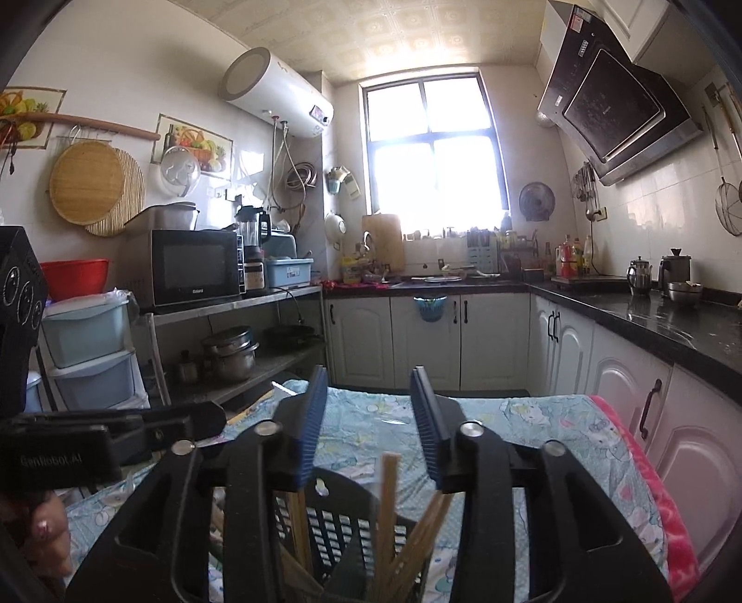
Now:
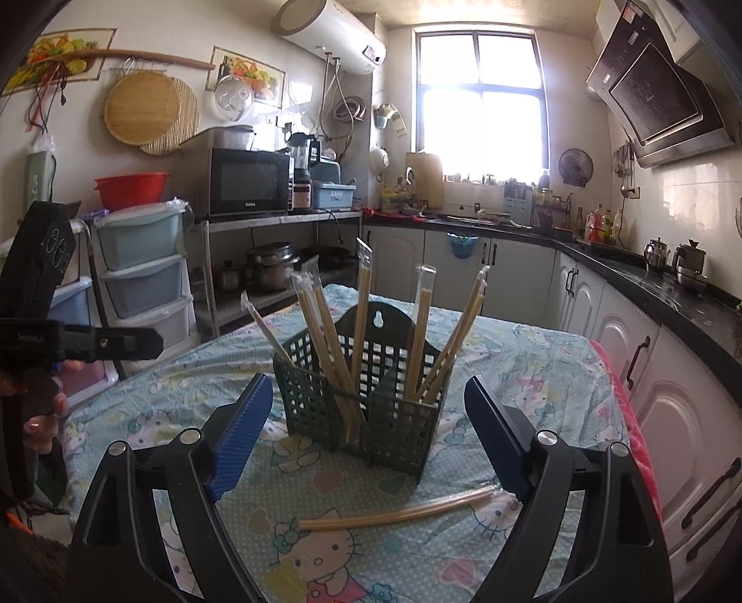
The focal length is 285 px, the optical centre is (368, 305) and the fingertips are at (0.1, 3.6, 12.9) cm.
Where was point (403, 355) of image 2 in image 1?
[364, 525]
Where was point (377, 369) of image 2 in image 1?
[335, 537]
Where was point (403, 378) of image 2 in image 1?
[370, 549]
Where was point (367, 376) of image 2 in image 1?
[325, 545]
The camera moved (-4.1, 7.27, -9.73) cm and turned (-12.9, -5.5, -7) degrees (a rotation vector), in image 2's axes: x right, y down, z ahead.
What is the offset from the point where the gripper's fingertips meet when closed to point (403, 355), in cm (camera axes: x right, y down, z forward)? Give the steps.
Match in image 1: (364, 525)
Lens distortion: too large to triangulate
Estimated depth ~ 30.6 cm
Right of the camera = (x - centre x) * depth / focal length = (403 - 368) * 30.6 / 285 = 3.8 cm
Down from the camera = (y - centre y) * depth / focal length = (355 - 305) * 30.6 / 285 = 5.4 cm
Offset = (right, down, depth) - fingertips = (3.8, 5.4, 30.6) - (0.1, 3.6, 12.9) = (3.7, 1.8, 17.7) cm
Between the fingers? no
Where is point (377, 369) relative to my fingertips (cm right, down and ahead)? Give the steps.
Match in image 1: (335, 537)
Lens distortion: too large to triangulate
Estimated depth ~ 32.8 cm
Right of the camera = (x - centre x) * depth / focal length = (377 - 368) * 32.8 / 285 = 1.0 cm
Down from the camera = (y - centre y) * depth / focal length = (369 - 305) * 32.8 / 285 = 7.4 cm
Offset = (right, down, depth) - fingertips = (1.0, 7.4, 32.8) - (0.1, 3.6, 12.9) = (0.9, 3.8, 19.9) cm
Between the fingers? no
